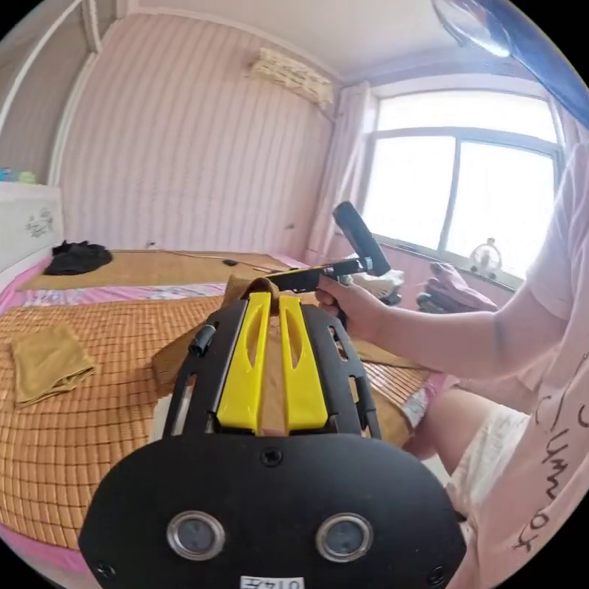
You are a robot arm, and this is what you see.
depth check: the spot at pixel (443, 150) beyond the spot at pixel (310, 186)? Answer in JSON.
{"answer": false}
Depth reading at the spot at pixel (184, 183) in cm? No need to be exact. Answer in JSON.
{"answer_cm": 164}
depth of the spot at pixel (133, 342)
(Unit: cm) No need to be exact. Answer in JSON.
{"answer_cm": 53}
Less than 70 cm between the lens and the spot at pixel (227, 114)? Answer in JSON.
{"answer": false}
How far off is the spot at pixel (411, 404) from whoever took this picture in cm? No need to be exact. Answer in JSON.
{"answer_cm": 55}
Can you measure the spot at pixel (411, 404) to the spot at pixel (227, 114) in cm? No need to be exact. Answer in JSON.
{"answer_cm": 259}
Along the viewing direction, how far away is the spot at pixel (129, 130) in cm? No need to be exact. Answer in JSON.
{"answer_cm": 112}
